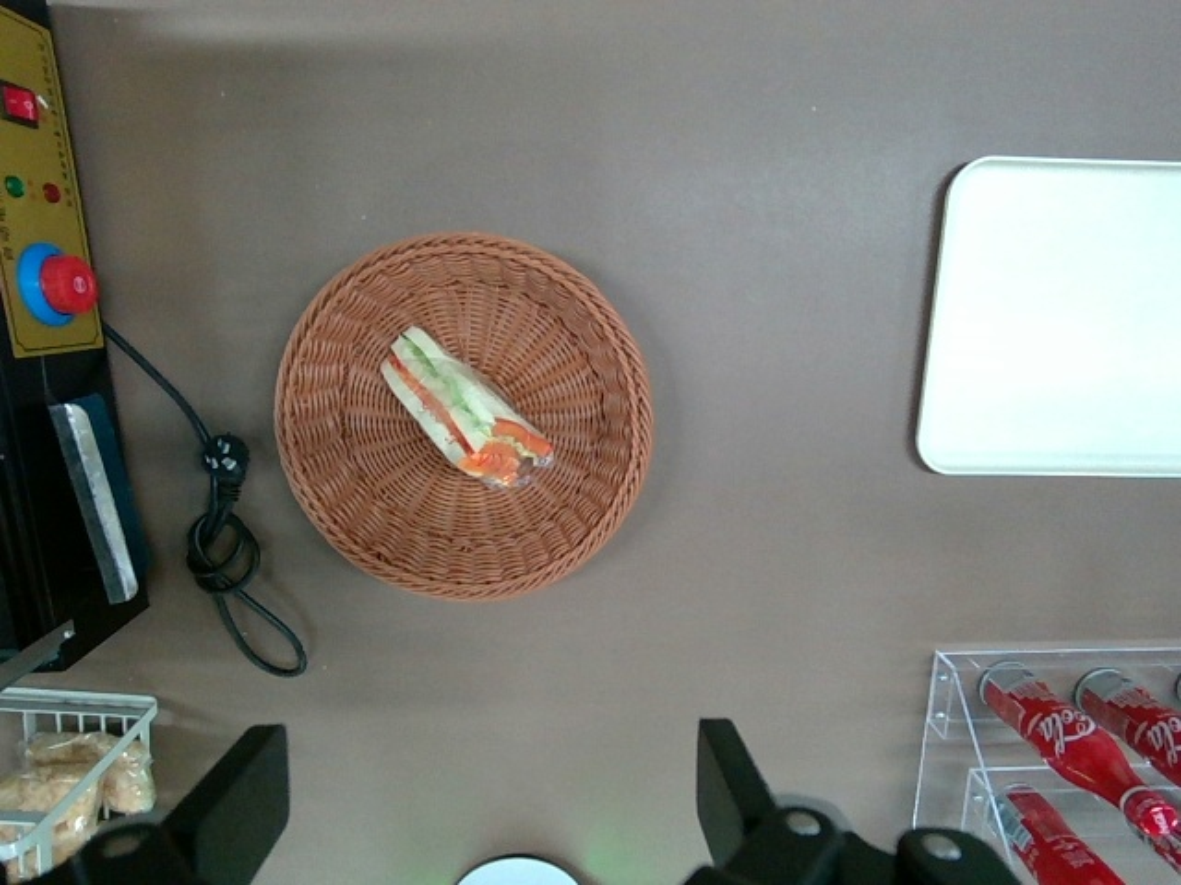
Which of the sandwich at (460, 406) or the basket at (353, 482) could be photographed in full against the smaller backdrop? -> the sandwich
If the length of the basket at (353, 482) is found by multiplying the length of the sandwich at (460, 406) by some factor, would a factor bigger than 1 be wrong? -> no
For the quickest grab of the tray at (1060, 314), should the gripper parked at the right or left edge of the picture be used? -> right
